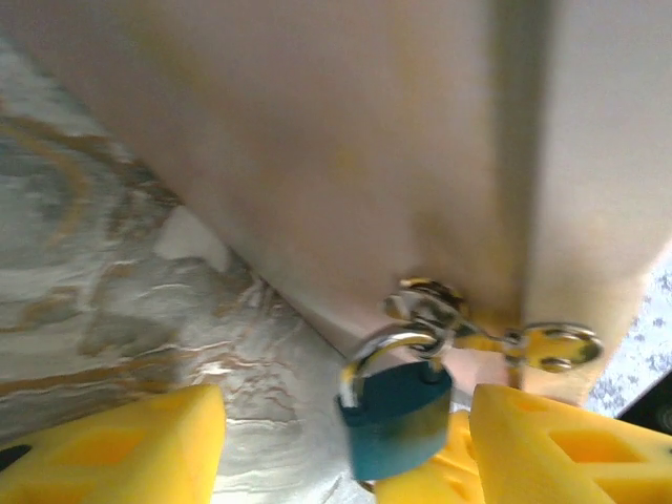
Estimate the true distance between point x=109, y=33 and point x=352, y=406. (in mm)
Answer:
That's roughly 79 mm.
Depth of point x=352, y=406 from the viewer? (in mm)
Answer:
83 mm or so.
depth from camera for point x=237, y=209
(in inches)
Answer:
Somewhere near 3.7 in.
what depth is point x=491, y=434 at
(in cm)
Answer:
Around 8.0 cm.
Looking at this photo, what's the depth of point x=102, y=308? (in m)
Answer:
Close to 0.079 m.
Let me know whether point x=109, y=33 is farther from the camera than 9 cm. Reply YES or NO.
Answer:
NO
